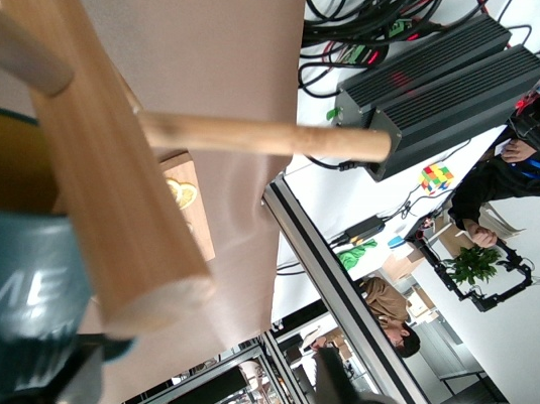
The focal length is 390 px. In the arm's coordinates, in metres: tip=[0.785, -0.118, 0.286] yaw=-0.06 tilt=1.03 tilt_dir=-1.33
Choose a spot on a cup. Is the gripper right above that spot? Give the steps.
Cup: at (0, 289)
Spot straight below the gripper: (45, 11)
Gap right in the picture ≈ -0.039 m
Gap up in the picture ≈ 0.081 m (measured in the arm's xy plane; from this camera angle, the point appears below the landing spot)
Picture right, in the arm's axes = (cos(yaw), sin(yaw)) = (cos(-0.06), sin(-0.06)) = (0.998, -0.060)
Picture up, in the arm's axes = (-sin(yaw), cos(yaw)) = (0.060, 0.998)
Move = gap right × picture right + gap up × picture up = -0.039 × (0.998, -0.060) + 0.081 × (0.060, 0.998) = (-0.034, 0.083) m
Target = tip + move = (0.785, -0.118) + (-0.034, 0.083) = (0.751, -0.035) m
Distance to move = √((-0.034)² + 0.083²) = 0.090 m
Lined up (within 0.02 m)? 0.090 ≥ 0.02, so no
